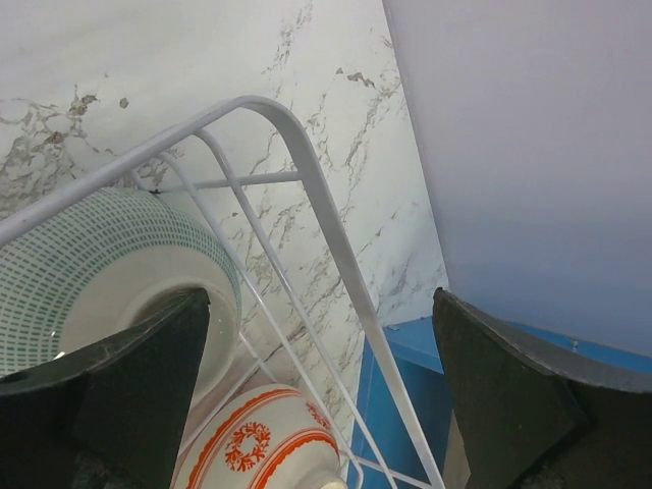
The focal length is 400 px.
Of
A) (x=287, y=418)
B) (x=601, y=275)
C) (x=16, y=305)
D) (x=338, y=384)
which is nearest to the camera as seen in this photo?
(x=16, y=305)

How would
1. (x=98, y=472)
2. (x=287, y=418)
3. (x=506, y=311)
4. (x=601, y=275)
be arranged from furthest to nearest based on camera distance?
(x=506, y=311) → (x=601, y=275) → (x=287, y=418) → (x=98, y=472)

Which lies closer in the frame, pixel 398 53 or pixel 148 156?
pixel 148 156

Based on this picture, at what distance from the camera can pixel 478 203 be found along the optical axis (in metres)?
0.391

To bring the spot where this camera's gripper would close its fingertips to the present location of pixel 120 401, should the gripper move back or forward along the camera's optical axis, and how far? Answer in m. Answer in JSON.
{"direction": "back", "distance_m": 0.063}

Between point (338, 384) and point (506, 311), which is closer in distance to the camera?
point (338, 384)

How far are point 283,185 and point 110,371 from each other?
20.1 cm

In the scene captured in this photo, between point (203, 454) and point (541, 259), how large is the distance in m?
0.342

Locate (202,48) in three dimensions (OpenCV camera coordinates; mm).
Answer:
(-66, -107, 215)

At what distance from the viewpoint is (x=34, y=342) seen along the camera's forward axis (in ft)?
0.412

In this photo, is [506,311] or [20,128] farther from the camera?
[506,311]

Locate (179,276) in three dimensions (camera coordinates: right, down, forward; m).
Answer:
(-0.055, 0.012, 0.152)

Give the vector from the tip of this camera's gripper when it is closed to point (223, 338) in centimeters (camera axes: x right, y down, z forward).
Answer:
(-3.9, 1.7, 1.4)

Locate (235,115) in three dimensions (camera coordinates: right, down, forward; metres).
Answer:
(-0.053, -0.077, 0.237)

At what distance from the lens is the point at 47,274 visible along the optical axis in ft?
0.420

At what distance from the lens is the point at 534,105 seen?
0.305 meters

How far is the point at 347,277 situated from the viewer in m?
0.157

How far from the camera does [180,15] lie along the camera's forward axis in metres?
0.204

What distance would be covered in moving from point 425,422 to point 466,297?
0.153m

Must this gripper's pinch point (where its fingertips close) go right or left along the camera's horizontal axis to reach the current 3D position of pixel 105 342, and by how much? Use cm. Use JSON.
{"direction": "left", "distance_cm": 5.1}

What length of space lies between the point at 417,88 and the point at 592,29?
0.134 m

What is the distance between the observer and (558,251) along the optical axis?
36.9cm

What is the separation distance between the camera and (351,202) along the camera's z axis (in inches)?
12.84

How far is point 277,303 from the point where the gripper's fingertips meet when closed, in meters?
0.138

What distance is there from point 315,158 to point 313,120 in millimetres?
167

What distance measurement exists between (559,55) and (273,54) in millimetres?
198

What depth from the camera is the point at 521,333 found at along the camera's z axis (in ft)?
0.329
